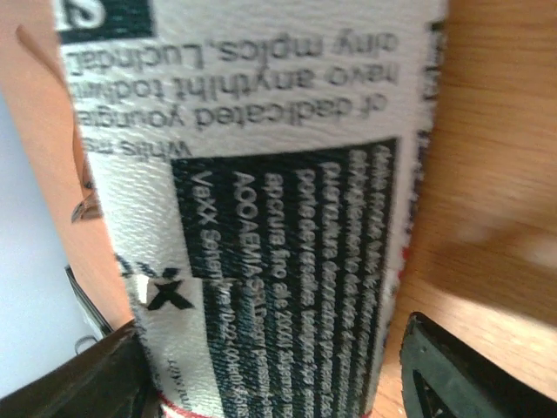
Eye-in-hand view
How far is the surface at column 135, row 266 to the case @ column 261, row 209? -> Roughly 1.0 inches.
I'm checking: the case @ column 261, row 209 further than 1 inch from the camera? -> Yes.
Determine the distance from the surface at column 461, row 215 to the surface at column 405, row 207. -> Roughly 1.4 inches.
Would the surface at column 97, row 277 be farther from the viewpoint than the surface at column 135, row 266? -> Yes.
